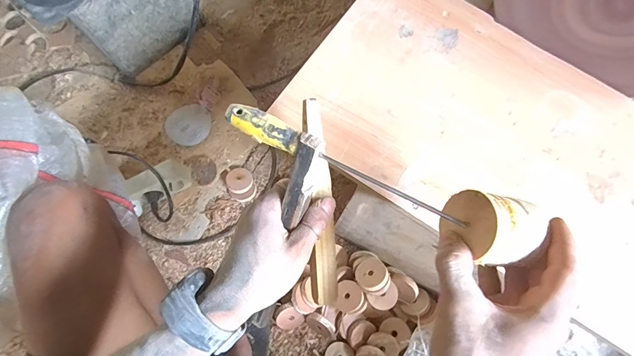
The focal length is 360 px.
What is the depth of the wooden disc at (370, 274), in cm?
58.6
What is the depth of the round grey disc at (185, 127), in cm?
75.5
